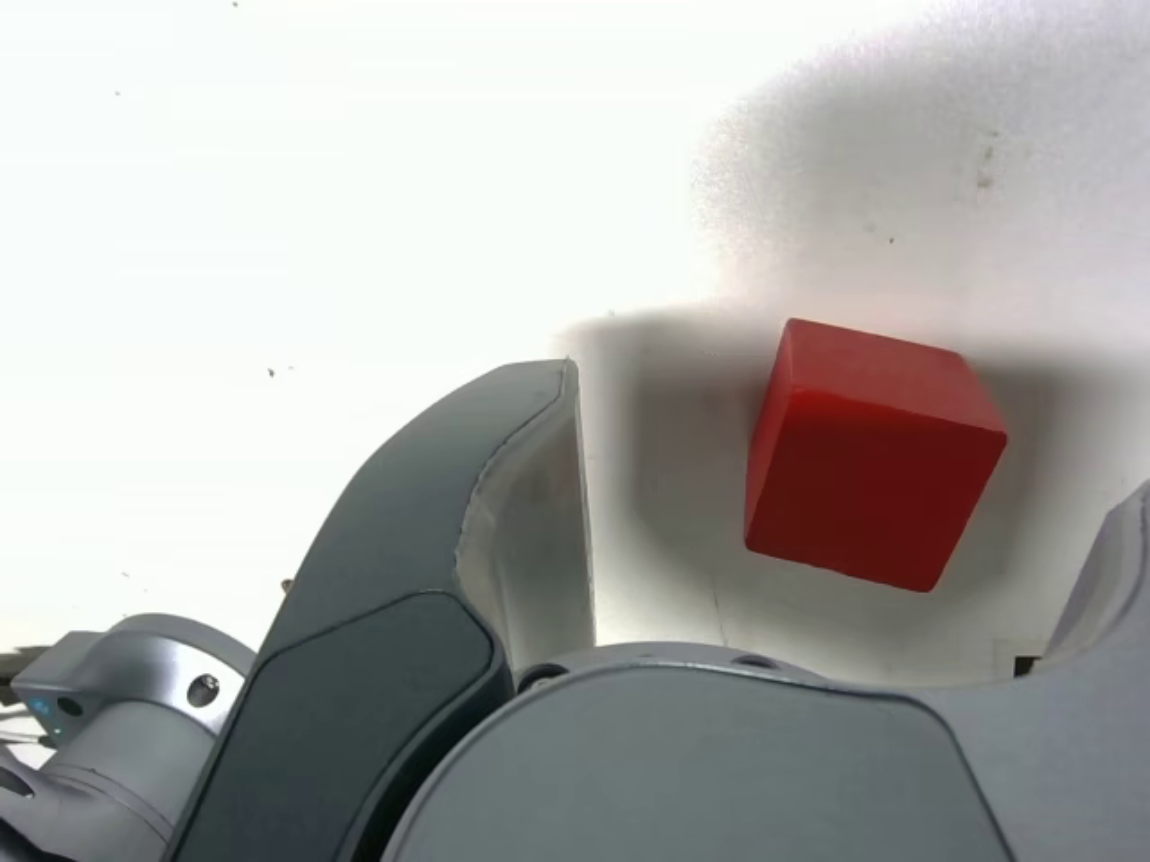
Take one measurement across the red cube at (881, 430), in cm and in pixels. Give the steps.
True span ~ 5.3 cm
Opposite edges: (844, 573), (904, 342)
Apparent span = sqrt((904 - 844)**2 + (573 - 342)**2) = 239 px
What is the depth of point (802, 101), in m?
0.143
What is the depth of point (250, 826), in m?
0.057
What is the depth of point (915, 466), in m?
0.134
